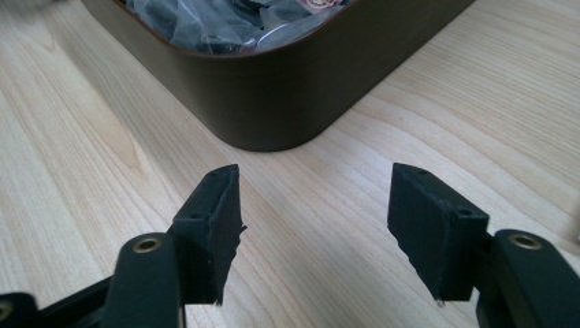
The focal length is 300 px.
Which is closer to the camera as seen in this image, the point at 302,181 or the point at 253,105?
the point at 253,105

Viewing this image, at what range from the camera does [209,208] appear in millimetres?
72

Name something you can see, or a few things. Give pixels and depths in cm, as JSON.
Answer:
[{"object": "box wall", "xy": [287, 88], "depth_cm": 11.6}]

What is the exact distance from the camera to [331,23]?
0.10 m

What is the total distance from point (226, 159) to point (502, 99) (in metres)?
0.15

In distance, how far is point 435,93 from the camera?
0.16 m

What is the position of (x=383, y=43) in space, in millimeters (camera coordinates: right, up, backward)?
(45, 57, -140)

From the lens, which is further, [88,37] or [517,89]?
[88,37]

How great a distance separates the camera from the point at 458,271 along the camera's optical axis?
0.07 metres

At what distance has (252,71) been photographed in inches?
4.14

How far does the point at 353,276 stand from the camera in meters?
0.12

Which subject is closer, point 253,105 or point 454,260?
point 454,260

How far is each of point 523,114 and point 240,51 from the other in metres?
0.14

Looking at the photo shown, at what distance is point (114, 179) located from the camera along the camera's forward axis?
157mm

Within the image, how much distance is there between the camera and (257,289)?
123mm

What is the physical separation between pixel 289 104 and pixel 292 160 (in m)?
0.04

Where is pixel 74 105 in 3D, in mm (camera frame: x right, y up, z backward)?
(-138, 37, -189)

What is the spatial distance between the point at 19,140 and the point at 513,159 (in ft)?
0.89
